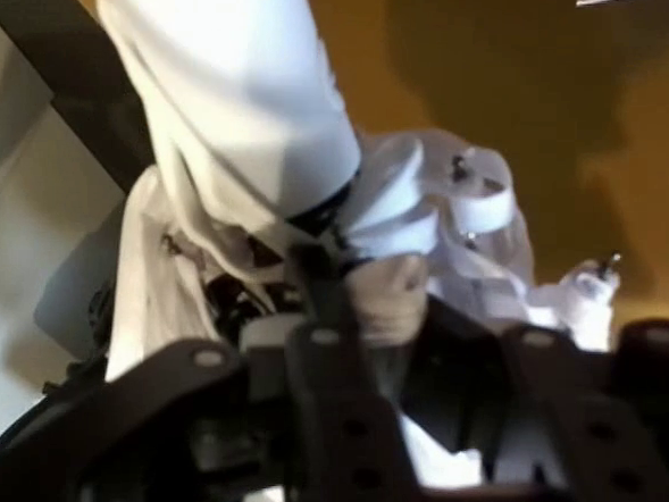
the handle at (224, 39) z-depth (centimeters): 15.3
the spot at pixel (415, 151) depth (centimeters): 17.9
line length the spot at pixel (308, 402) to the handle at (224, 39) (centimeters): 7.7
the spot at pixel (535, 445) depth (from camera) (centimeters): 10.4
